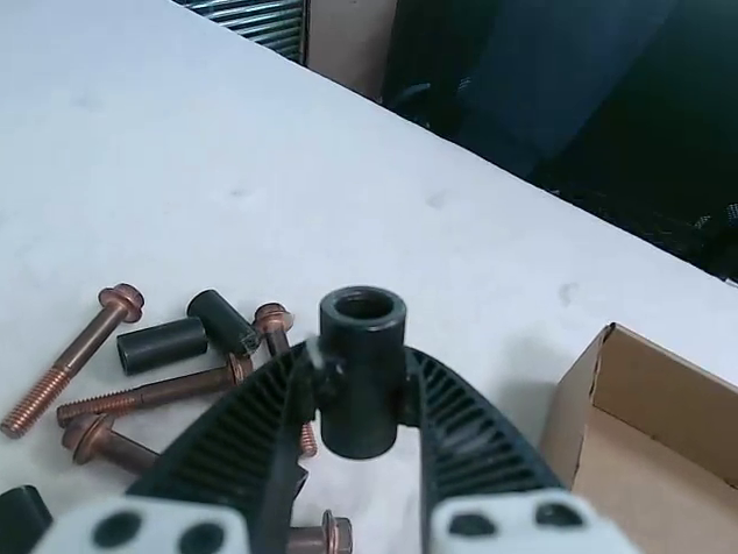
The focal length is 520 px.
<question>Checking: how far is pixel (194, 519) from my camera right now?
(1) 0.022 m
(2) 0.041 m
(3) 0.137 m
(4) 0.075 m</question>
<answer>4</answer>
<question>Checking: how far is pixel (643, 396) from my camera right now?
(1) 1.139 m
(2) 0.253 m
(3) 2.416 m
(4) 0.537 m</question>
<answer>2</answer>
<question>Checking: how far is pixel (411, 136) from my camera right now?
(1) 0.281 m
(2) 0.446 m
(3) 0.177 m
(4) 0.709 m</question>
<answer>2</answer>
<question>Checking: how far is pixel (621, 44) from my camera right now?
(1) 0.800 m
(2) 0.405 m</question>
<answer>2</answer>
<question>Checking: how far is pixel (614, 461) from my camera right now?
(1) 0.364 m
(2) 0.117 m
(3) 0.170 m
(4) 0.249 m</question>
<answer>4</answer>
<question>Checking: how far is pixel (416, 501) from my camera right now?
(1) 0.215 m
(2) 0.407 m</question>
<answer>1</answer>
